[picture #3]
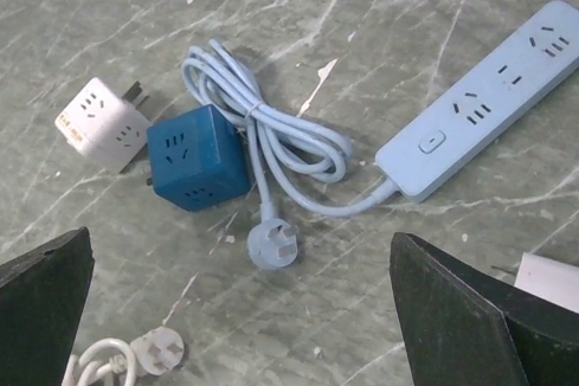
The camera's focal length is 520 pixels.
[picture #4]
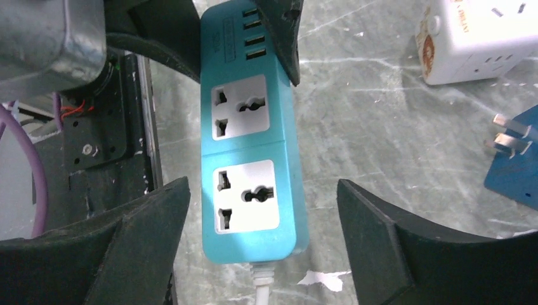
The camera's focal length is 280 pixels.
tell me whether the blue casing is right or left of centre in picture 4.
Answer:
Right.
